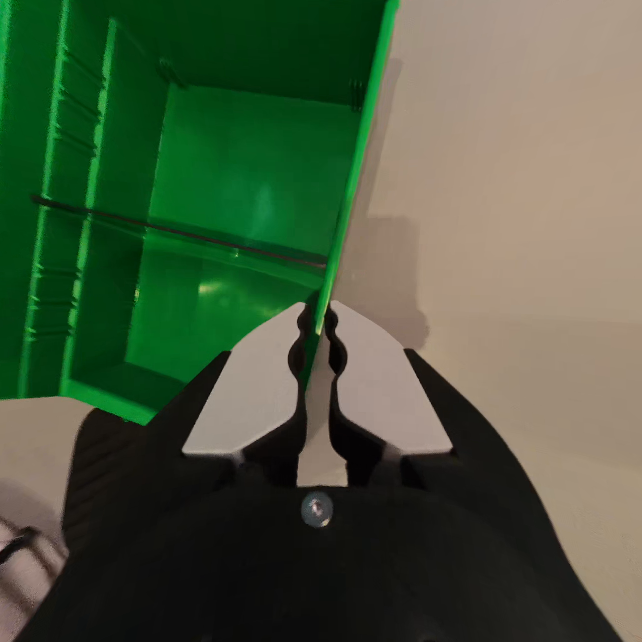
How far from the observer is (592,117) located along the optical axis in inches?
7.16

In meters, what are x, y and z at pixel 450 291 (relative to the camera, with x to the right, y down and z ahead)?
(0.100, -0.023, 0.207)

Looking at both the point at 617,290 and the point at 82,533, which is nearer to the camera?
the point at 617,290

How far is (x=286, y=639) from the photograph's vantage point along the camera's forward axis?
3.7 centimetres

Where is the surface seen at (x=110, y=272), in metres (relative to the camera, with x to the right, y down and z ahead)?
(-0.179, -0.042, 0.230)

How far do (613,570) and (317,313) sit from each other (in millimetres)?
291

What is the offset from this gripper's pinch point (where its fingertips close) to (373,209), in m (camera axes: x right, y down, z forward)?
(0.043, -0.081, 0.069)

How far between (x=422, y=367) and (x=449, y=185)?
17.5cm

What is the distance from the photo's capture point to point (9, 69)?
0.491 ft

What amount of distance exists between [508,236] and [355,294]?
11.8cm

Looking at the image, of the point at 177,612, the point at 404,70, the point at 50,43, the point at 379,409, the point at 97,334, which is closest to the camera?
the point at 177,612

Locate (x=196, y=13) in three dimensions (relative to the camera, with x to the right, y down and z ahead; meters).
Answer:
(-0.075, -0.185, 0.162)

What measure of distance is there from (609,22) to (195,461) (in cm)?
33.6

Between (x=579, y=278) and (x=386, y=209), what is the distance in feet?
0.474

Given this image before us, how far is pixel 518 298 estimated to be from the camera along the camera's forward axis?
0.198m

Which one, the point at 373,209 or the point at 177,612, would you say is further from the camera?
the point at 373,209

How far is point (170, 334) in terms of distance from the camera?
255 mm

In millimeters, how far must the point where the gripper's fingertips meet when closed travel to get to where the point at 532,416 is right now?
186

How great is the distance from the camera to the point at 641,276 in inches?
7.19

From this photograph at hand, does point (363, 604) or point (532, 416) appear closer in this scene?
point (363, 604)

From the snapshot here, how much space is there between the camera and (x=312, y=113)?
8.30 inches

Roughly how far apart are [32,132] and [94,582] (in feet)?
0.800

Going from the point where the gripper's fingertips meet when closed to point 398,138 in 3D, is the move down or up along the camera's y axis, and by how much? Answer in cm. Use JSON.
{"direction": "up", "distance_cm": 13.3}

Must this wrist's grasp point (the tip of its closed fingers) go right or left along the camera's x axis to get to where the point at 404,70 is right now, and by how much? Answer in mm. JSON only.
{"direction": "right", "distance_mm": 64}

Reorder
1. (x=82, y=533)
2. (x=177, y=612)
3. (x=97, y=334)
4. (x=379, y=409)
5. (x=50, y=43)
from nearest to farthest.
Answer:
(x=177, y=612) → (x=379, y=409) → (x=50, y=43) → (x=97, y=334) → (x=82, y=533)

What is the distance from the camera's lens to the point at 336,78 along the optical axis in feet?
0.601

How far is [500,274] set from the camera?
0.199 m
